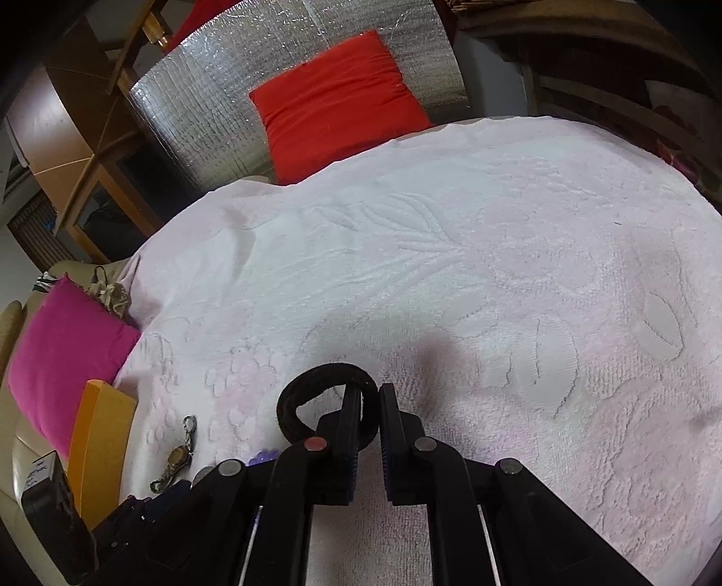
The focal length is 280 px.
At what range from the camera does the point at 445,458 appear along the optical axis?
7.1 centimetres

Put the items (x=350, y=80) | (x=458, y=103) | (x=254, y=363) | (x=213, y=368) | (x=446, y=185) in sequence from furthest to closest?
(x=458, y=103) > (x=350, y=80) > (x=446, y=185) > (x=213, y=368) > (x=254, y=363)

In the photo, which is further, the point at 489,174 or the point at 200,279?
the point at 200,279

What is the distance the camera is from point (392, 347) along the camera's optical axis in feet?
0.569

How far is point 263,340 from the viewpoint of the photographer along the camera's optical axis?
23.0 cm

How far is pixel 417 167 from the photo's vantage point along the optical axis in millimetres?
321

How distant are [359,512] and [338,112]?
2.331 ft

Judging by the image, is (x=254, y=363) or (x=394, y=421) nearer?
(x=394, y=421)

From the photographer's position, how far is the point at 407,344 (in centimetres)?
17.0

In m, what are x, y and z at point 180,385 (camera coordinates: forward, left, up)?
(0.257, 0.210, -0.077)

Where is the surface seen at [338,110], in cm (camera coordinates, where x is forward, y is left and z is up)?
(51.8, 6.5, 48.8)

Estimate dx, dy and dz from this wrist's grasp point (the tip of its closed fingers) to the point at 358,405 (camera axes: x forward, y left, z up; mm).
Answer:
(-23, 4, 2)

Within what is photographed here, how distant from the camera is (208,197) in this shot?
20.19 inches

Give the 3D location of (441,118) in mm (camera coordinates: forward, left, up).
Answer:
(670, -233, 615)

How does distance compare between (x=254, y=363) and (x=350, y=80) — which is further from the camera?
(x=350, y=80)

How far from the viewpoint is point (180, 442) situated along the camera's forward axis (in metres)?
0.213

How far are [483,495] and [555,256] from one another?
6.84 inches

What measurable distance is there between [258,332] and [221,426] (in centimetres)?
9.2

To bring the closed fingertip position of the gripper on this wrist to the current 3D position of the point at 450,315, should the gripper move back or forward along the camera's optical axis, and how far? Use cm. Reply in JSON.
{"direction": "forward", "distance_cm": 4.1}

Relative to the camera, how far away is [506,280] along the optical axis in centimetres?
16.9

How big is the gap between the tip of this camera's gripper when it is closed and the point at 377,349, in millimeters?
51

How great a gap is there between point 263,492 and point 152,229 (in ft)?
3.200

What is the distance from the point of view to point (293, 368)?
0.197 meters

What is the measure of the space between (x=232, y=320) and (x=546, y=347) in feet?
0.935

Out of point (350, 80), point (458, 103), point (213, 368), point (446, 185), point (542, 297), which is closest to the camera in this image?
point (542, 297)

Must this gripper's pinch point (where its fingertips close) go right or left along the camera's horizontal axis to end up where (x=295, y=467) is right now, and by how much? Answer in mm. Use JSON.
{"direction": "left", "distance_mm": 21}

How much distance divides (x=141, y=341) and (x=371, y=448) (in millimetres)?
497
